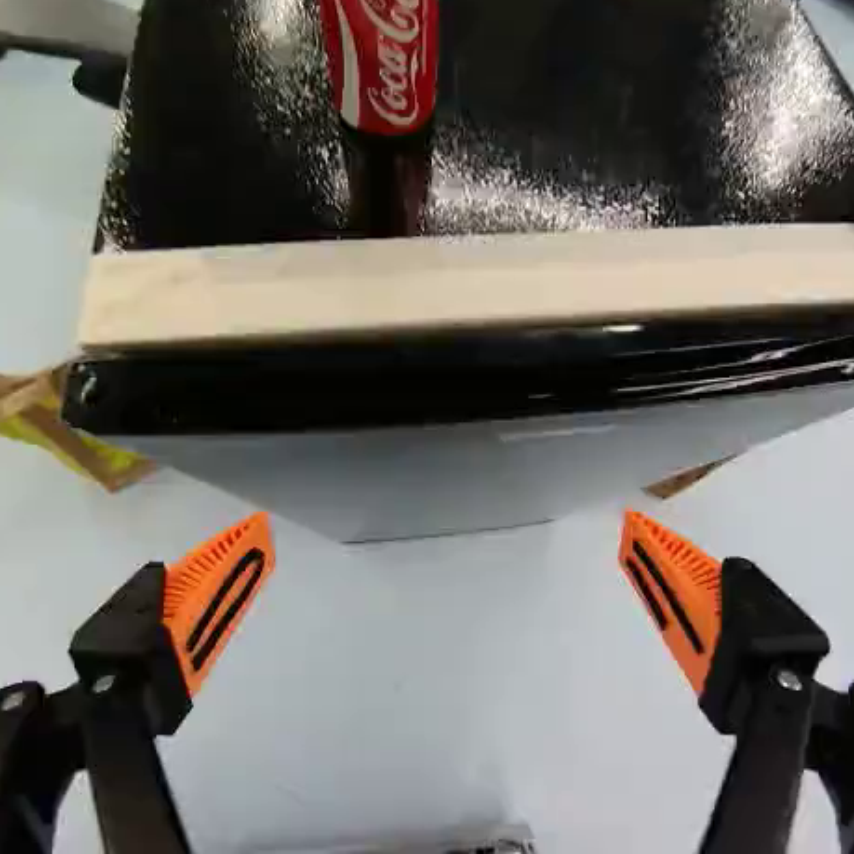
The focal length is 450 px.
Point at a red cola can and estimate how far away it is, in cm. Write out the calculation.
Position in the image: (382, 45)
Endpoints: (326, 48), (438, 48)
Size in the image = 438 − 326 = 112 px
Actual size ≈ 5.9 cm
Depth = focal length × actual size / size in the image = 450 × 5.9 / 112 = 23.7 cm
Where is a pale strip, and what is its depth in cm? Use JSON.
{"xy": [499, 283], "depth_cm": 22.6}
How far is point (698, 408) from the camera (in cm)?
25.7
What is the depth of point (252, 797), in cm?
79.5
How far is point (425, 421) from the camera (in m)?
0.231
